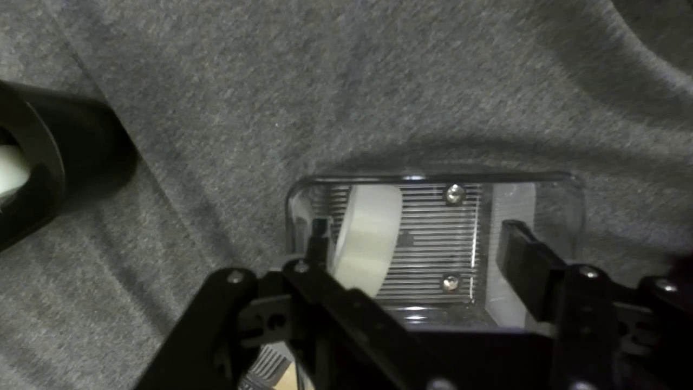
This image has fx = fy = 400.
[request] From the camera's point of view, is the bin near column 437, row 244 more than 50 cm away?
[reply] no
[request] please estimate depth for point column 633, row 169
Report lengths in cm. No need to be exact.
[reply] 19 cm
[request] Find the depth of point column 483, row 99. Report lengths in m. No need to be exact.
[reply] 0.19 m
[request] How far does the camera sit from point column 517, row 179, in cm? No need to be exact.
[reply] 19 cm
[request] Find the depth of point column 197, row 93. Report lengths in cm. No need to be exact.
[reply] 20 cm
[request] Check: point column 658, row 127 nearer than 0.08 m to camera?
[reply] no
